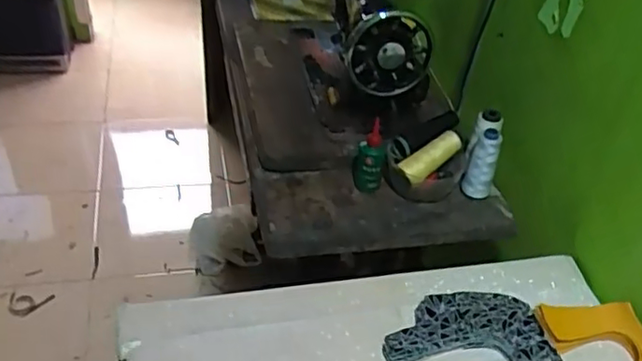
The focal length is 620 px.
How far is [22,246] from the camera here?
1.910m

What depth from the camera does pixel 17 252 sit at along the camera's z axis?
1828mm

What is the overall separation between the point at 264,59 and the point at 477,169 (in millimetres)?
482

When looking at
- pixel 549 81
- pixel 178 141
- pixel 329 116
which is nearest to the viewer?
pixel 549 81

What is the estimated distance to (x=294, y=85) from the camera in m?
1.196

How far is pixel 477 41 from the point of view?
1.081m

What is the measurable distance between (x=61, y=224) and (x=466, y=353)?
1.585 metres

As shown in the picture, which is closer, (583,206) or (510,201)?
(583,206)

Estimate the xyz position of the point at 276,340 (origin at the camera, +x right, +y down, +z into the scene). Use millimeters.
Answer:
(-52, 189, 726)

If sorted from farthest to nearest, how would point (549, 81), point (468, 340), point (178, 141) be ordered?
point (178, 141), point (549, 81), point (468, 340)

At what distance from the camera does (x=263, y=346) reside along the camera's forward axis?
2.358ft

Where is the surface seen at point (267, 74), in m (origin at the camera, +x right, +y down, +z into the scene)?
(-0.099, -0.200, 1.222)

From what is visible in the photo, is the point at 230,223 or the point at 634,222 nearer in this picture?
the point at 634,222

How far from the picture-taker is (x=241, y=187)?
7.127 feet

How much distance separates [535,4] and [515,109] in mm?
161

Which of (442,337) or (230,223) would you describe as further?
(230,223)

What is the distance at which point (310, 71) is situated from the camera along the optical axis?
3.842 ft

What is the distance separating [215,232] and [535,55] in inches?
42.49

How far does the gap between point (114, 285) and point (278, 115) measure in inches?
35.33

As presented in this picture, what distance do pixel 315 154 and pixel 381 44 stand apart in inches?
7.89

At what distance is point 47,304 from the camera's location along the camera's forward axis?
5.356 ft

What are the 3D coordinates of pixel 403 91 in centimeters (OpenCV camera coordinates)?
(13.3, -14.1, 100.2)

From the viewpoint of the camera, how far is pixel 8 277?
1.688 metres
